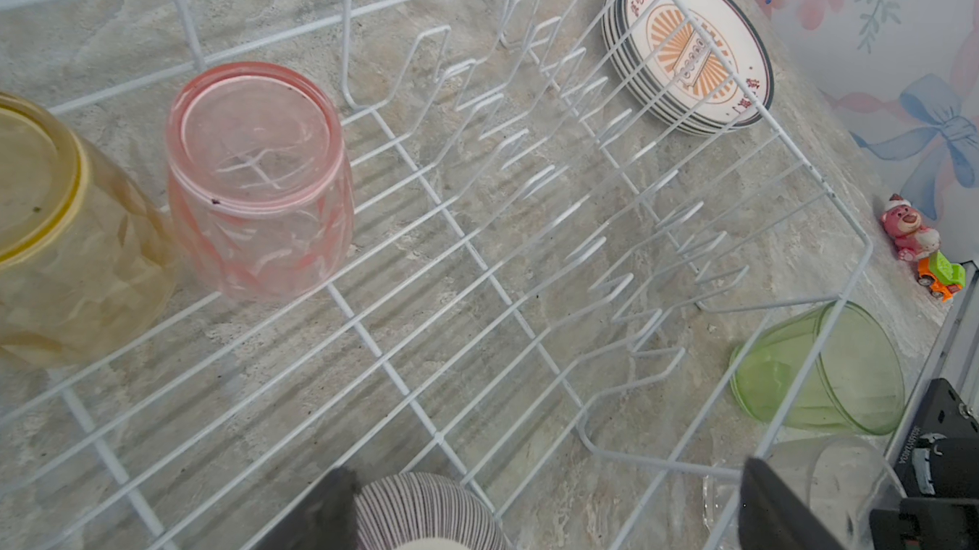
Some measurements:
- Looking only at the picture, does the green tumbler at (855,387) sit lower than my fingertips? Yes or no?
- No.
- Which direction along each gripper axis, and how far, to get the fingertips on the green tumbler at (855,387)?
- Right: 21.5 cm; down: 15.5 cm; forward: 17.7 cm.
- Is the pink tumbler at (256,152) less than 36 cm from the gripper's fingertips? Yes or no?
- Yes.
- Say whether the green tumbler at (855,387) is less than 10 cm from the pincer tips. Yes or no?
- No.
